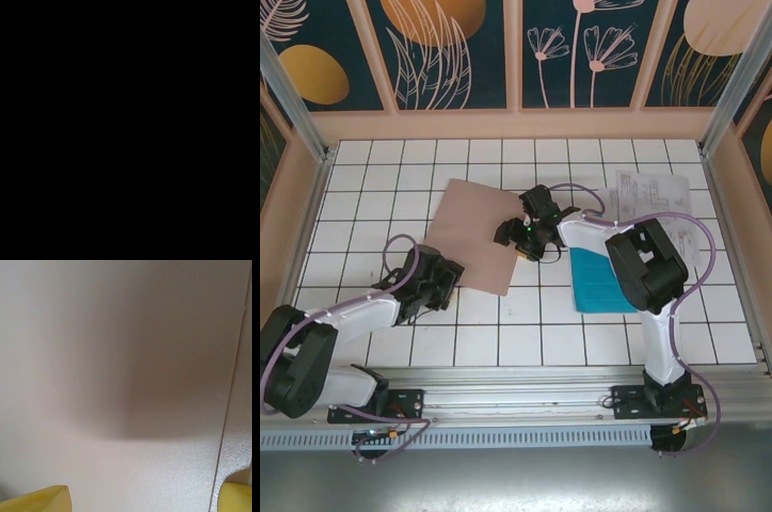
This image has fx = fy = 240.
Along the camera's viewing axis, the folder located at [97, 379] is 11.3 cm out.
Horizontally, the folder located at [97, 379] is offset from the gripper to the left.
